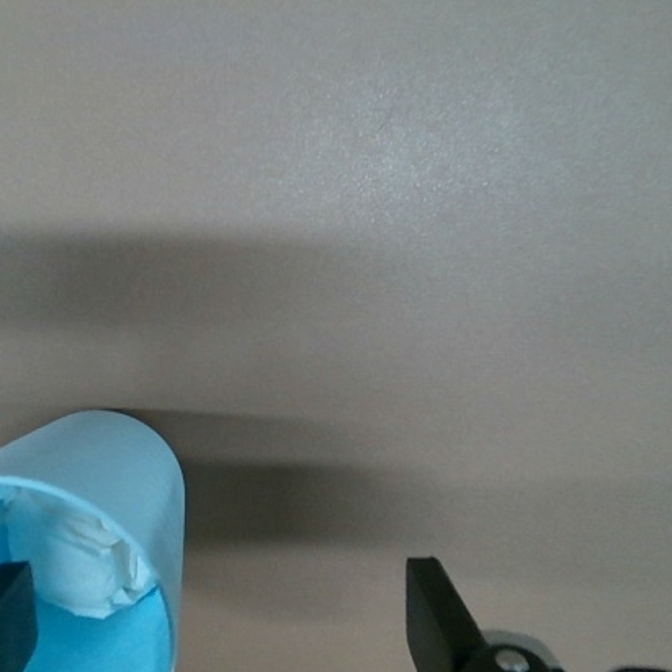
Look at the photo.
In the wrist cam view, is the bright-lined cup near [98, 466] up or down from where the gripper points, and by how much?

Move 2.6 centimeters up.

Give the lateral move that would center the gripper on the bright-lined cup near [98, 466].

For the bright-lined cup near [98, 466]: 3.2 centimeters to the left.

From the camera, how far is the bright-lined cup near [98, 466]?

Its depth is about 16.4 centimeters.

